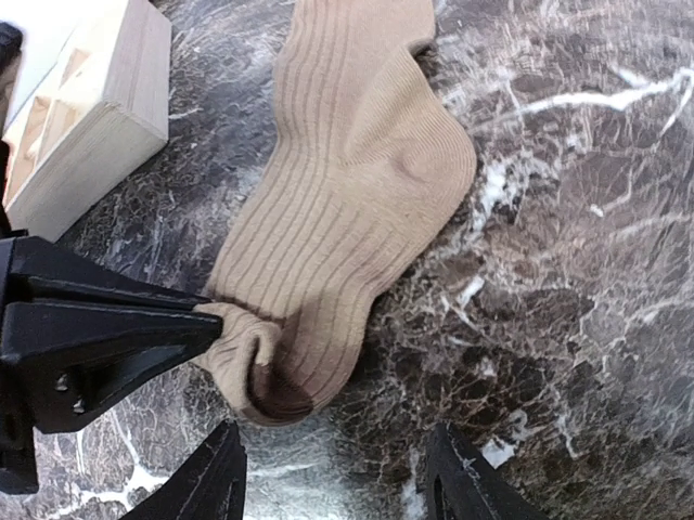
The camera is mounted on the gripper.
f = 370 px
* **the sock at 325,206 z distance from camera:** 138 millimeters
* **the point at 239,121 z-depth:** 180 millimeters
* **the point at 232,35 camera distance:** 211 millimeters
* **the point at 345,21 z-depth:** 164 millimeters
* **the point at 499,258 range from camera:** 113 millimeters
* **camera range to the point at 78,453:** 174 millimeters
